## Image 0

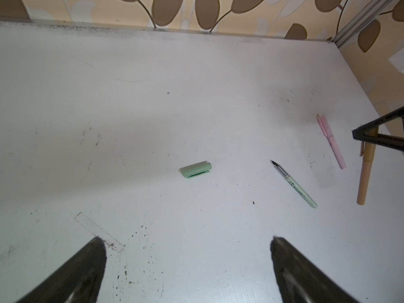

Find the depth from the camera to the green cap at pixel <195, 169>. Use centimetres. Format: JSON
{"result_cm": 31.7}
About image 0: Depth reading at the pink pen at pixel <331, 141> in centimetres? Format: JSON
{"result_cm": 45.2}
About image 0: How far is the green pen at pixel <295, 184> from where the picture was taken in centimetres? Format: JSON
{"result_cm": 37.6}
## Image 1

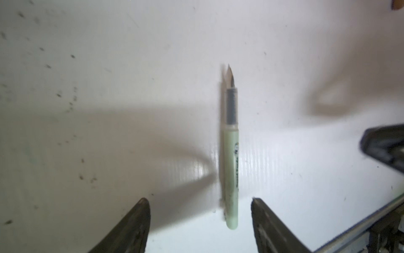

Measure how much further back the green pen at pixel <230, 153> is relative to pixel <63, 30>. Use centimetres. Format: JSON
{"result_cm": 4.2}
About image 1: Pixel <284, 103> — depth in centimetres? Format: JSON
{"result_cm": 13.2}
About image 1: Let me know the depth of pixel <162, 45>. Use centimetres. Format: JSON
{"result_cm": 9.2}
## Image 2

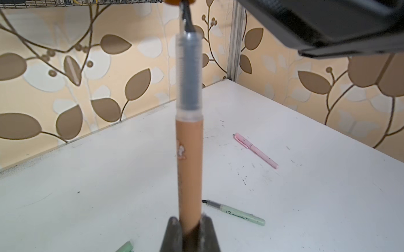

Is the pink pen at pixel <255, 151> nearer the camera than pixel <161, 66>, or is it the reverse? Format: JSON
{"result": "pink pen at pixel <255, 151>"}
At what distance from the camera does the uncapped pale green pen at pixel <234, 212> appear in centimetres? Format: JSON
{"result_cm": 38.1}
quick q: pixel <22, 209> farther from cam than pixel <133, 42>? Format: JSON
{"result": false}
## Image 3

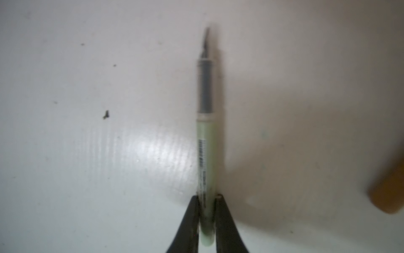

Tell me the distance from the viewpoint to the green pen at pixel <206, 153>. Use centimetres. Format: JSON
{"result_cm": 8.3}
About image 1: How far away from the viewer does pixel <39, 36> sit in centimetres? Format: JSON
{"result_cm": 7.2}
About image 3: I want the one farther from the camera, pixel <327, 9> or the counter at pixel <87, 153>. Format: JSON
{"result": "counter at pixel <87, 153>"}
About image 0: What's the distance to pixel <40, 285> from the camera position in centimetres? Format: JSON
{"result_cm": 5.8}
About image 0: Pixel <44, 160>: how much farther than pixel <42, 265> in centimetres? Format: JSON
{"result_cm": 4.0}
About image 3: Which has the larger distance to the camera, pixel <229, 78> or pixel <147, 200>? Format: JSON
{"result": "pixel <147, 200>"}
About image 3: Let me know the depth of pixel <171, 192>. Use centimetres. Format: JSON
{"result_cm": 10.1}
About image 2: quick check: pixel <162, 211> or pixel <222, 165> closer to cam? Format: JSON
{"result": "pixel <162, 211>"}
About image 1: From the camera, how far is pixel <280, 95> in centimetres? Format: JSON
{"result_cm": 13.0}
